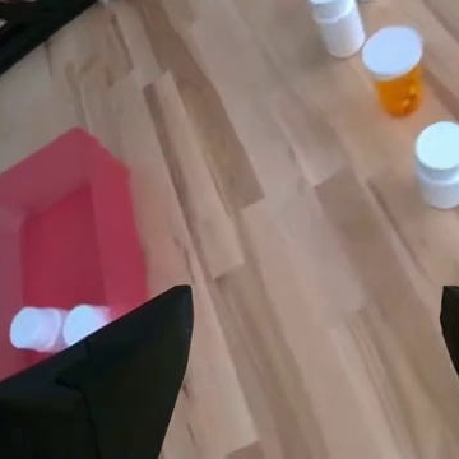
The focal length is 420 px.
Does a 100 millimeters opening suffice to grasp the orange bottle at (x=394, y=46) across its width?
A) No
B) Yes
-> B)
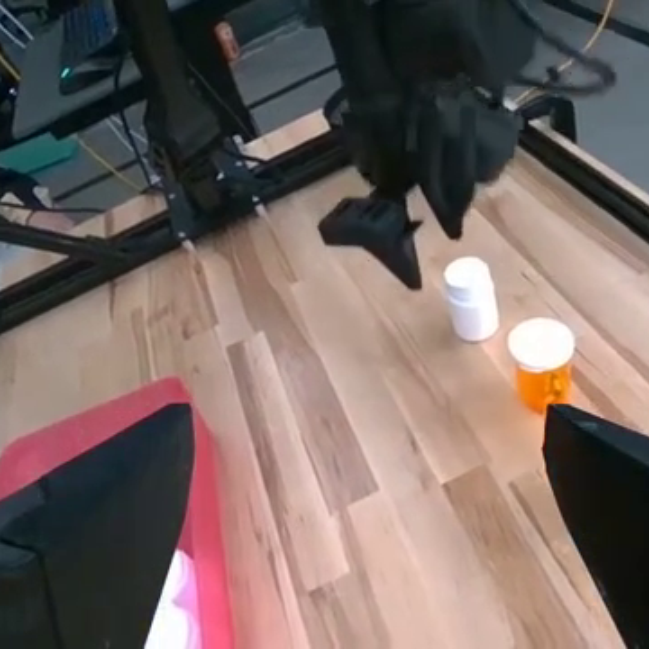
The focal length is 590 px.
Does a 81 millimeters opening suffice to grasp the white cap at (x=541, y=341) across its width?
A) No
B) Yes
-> B)
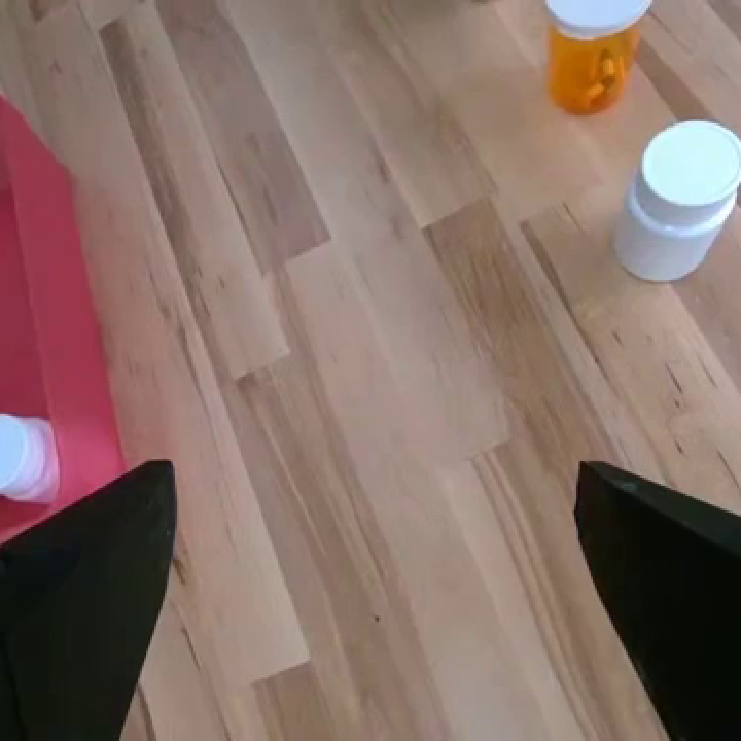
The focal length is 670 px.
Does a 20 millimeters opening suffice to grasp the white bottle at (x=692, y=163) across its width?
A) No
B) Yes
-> A)
